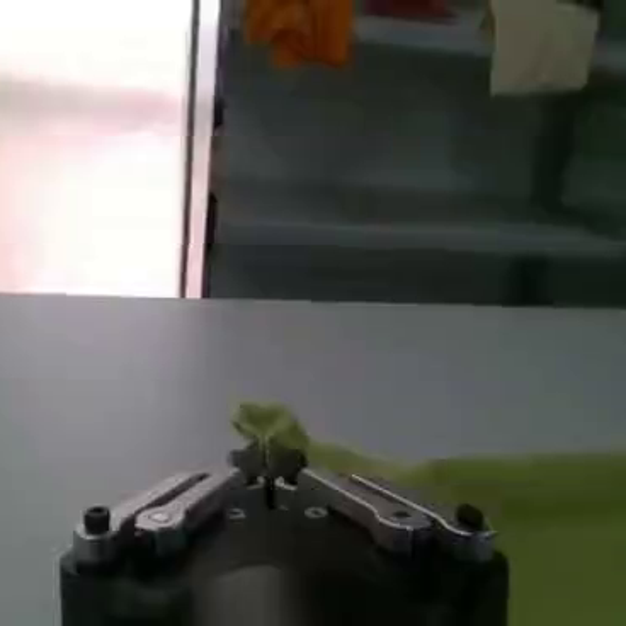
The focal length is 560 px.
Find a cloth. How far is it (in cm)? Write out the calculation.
Position in the image: (303, 26)
Edge pixels: (245, 34), (351, 34)
Apparent span = 351 - 245 = 106 px
Real span ≈ 17.7 cm
Depth = focal length · real span / apparent span = 560 · 17.7 / 106 = 93.5 cm
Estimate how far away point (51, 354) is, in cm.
40.9
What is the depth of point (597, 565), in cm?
24.9
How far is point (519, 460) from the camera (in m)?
0.34
